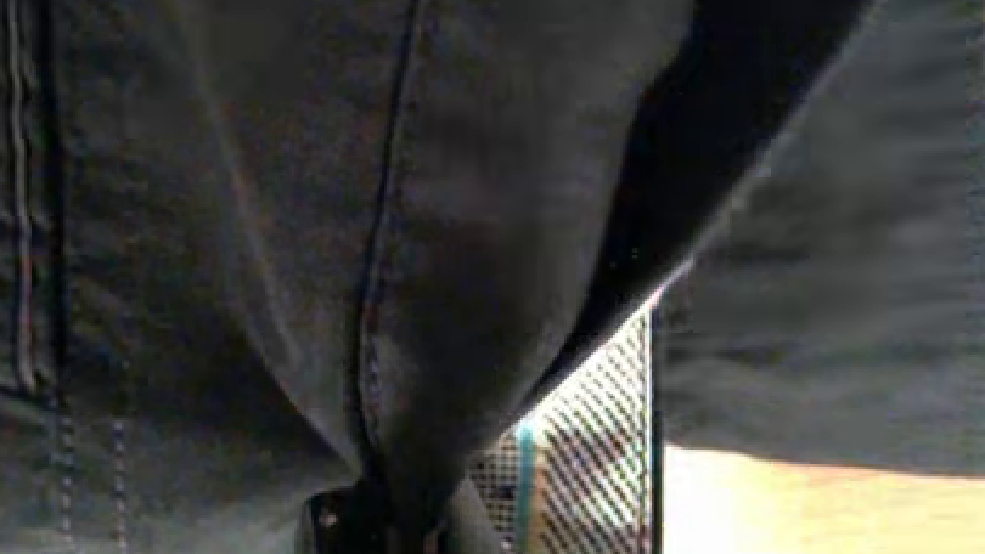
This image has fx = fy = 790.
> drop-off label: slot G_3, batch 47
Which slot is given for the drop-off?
G_3
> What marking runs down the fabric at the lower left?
Two dashed lines of stitching run down it.
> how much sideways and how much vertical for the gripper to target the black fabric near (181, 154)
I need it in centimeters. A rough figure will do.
Move the gripper 4 centimeters to the left and 2 centimeters up.
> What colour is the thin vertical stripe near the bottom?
teal blue
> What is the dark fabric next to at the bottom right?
a light tan surface
